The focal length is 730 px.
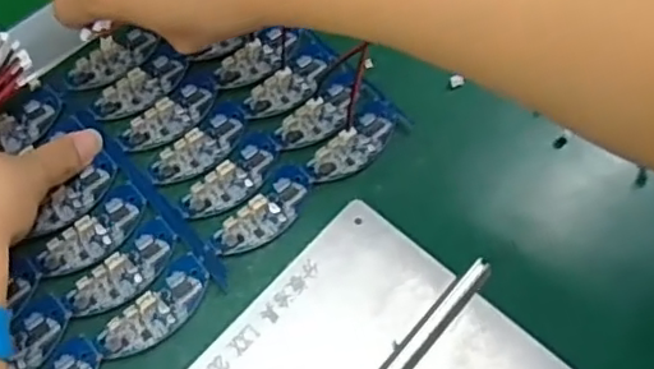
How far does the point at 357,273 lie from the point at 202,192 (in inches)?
3.56

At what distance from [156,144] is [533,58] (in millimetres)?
200

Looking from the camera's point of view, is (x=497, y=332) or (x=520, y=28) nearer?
(x=520, y=28)

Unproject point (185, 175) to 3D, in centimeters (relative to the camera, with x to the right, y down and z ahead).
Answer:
(-7.5, -0.5, 38.3)

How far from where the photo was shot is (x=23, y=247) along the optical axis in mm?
354

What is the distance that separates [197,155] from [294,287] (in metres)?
0.091

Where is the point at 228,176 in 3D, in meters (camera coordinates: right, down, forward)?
(-0.053, -0.004, 0.383)

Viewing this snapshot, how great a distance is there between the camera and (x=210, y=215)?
376 mm

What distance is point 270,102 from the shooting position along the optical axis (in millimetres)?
409

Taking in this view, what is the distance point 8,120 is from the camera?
38.1 centimetres

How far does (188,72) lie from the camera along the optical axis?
1.355 ft

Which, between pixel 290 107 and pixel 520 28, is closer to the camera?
pixel 520 28

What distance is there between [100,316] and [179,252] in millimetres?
50

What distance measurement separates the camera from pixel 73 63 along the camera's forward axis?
40.4 cm

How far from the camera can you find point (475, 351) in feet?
1.142

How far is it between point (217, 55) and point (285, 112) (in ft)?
0.179

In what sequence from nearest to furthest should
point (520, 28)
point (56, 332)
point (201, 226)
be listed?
point (520, 28), point (56, 332), point (201, 226)

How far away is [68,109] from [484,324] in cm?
24.7

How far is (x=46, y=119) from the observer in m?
0.388

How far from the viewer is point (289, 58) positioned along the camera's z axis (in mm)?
422

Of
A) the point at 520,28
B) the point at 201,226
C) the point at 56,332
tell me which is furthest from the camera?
the point at 201,226

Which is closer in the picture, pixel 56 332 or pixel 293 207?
pixel 56 332

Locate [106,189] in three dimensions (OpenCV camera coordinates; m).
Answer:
(-0.116, 0.003, 0.374)
